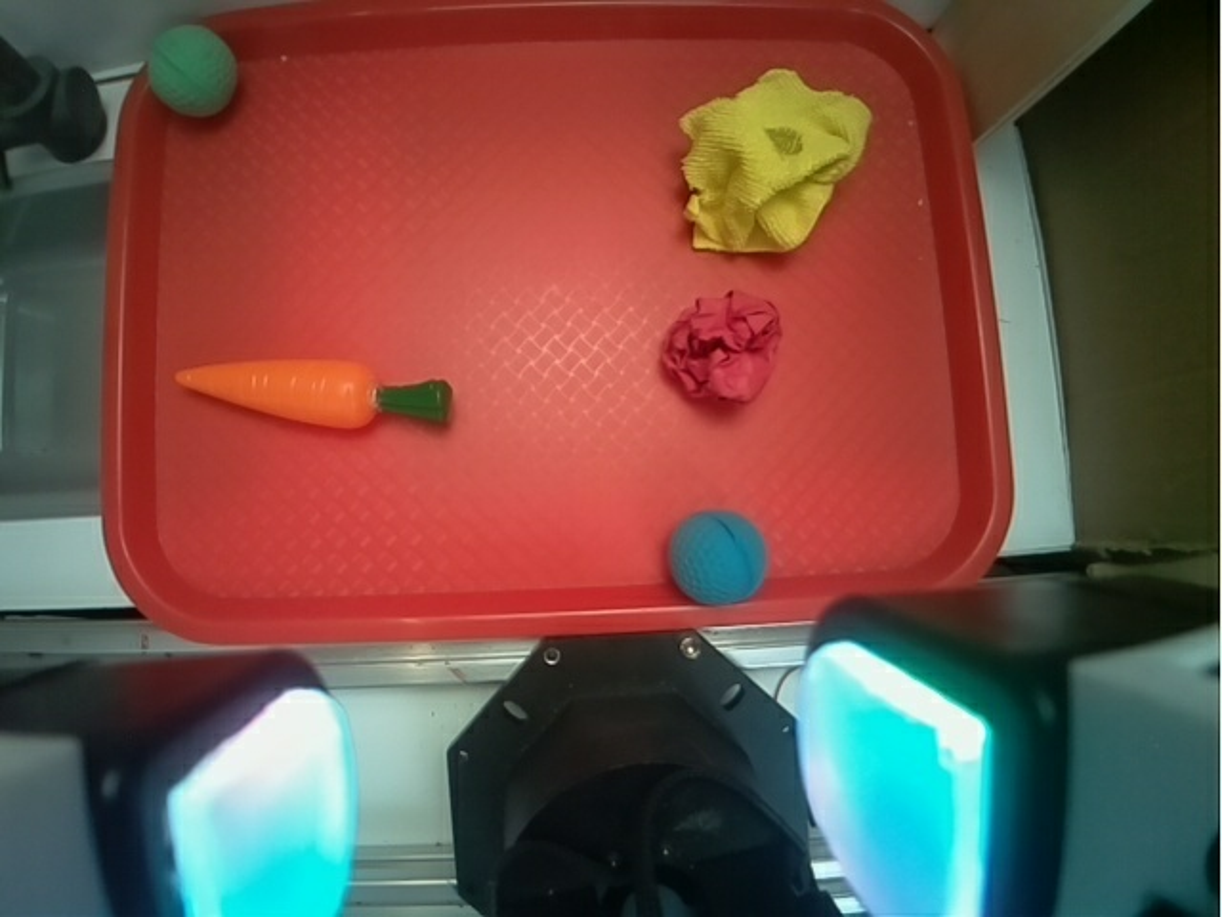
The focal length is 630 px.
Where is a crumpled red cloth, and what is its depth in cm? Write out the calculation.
Location: (722, 350)
Endpoints: (666, 334), (774, 359)
Span in the image = √((774 - 666)² + (359 - 334)²) = 111 px
True span ≈ 4.7 cm
Distance = focal length × true span / span in the image = 630 × 4.7 / 111 = 26.7 cm
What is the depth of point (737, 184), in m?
0.27
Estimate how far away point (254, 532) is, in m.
0.28
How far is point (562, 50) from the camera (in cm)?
29.3
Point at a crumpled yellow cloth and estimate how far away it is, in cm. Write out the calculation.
Location: (768, 157)
Endpoints: (773, 69), (781, 250)
Span in the image = √((781 - 773)² + (250 - 69)²) = 181 px
True span ≈ 7.9 cm
Distance = focal length × true span / span in the image = 630 × 7.9 / 181 = 27.5 cm
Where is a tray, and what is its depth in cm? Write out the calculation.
Location: (535, 591)
Endpoints: (106, 329), (991, 297)
Span in the image = √((991 - 106)² + (329 - 297)²) = 886 px
True span ≈ 40.4 cm
Distance = focal length × true span / span in the image = 630 × 40.4 / 886 = 28.7 cm
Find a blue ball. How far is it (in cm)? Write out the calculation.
Location: (718, 554)
Endpoints: (669, 557), (766, 557)
Span in the image = 766 - 669 = 97 px
True span ≈ 4.0 cm
Distance = focal length × true span / span in the image = 630 × 4.0 / 97 = 26.0 cm
